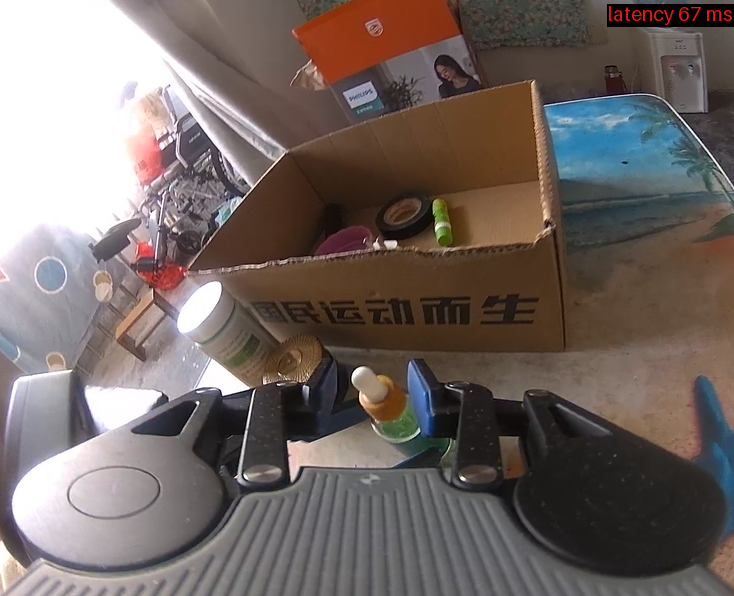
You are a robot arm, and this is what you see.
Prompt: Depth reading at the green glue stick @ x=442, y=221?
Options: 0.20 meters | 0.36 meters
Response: 0.36 meters

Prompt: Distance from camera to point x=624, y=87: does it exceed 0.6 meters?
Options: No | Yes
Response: Yes

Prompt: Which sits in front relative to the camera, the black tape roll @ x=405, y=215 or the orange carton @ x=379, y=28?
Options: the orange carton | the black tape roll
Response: the black tape roll

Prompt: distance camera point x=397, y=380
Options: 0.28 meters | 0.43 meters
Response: 0.28 meters

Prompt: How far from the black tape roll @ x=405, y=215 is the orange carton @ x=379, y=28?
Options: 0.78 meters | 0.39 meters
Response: 0.78 meters

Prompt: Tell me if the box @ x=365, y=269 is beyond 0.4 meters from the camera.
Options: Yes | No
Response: No

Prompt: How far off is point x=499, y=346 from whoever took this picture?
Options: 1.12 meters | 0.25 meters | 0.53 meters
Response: 0.25 meters

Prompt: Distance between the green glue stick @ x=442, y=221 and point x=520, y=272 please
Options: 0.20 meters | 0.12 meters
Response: 0.20 meters

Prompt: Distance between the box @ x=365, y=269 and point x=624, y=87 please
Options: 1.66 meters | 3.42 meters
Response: 1.66 meters

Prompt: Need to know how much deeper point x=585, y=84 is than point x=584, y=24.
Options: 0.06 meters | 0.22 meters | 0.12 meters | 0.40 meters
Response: 0.22 meters

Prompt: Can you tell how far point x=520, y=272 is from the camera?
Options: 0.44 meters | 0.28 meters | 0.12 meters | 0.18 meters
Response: 0.18 meters

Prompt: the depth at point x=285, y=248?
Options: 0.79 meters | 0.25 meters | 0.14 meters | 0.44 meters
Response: 0.44 meters

